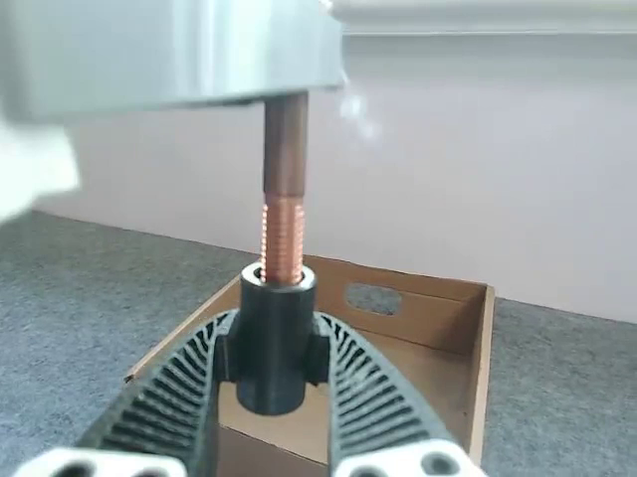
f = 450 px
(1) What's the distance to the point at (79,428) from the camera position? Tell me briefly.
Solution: The camera is 304 millimetres from the point at (79,428).
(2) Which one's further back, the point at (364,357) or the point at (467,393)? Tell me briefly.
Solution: The farther one is the point at (467,393).
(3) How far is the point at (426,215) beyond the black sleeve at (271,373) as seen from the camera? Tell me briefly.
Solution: It's 335 millimetres farther away.
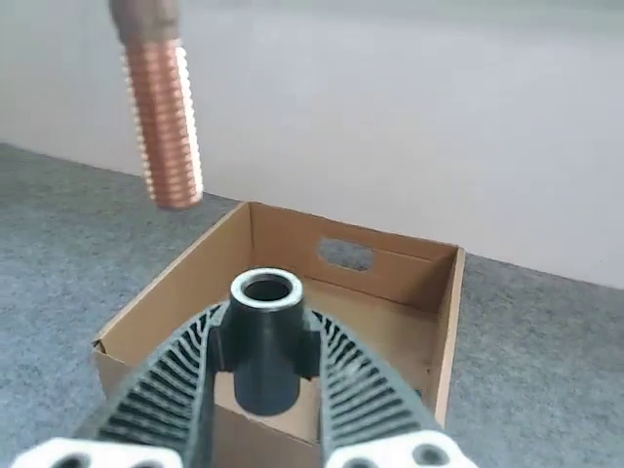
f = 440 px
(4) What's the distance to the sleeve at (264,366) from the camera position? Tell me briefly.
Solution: The camera is 111 millimetres from the sleeve at (264,366).
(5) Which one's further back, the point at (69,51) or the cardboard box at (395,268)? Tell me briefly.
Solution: The farther one is the point at (69,51).
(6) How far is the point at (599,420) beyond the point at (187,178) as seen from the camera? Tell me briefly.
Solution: It's 219 millimetres farther away.
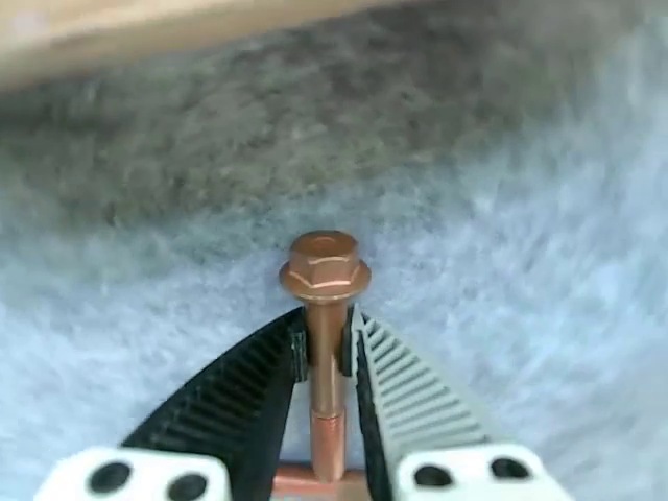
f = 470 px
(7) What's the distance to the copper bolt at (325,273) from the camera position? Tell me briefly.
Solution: The camera is 100 millimetres from the copper bolt at (325,273).
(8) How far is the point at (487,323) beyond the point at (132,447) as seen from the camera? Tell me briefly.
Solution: It's 40 millimetres farther away.
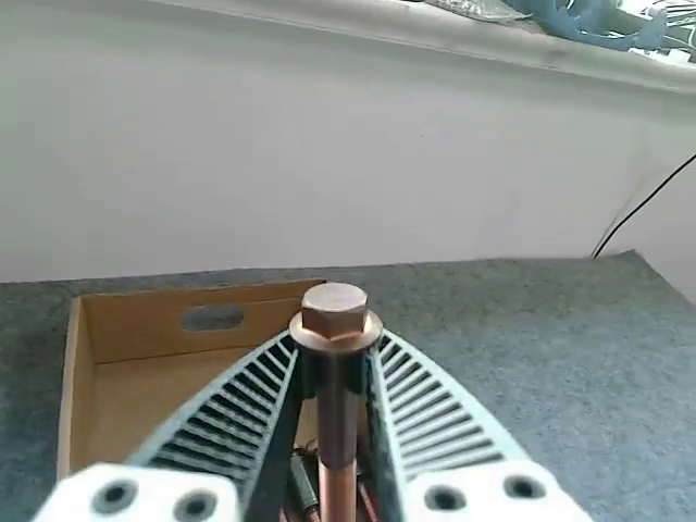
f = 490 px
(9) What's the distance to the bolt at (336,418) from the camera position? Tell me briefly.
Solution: The camera is 111 millimetres from the bolt at (336,418).
